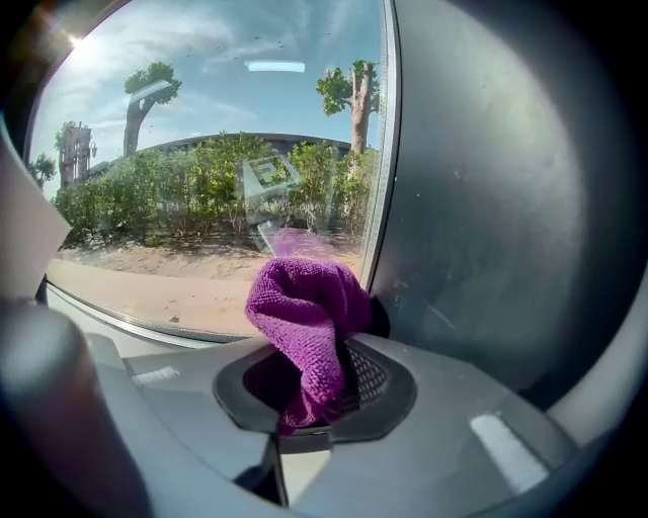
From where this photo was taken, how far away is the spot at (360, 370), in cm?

7.0 cm

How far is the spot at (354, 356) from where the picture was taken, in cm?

7.4 cm

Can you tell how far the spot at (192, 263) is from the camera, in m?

0.659 m

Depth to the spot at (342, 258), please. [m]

0.940 m

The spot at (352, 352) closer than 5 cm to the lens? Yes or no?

No

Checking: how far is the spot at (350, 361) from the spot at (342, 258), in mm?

871 mm

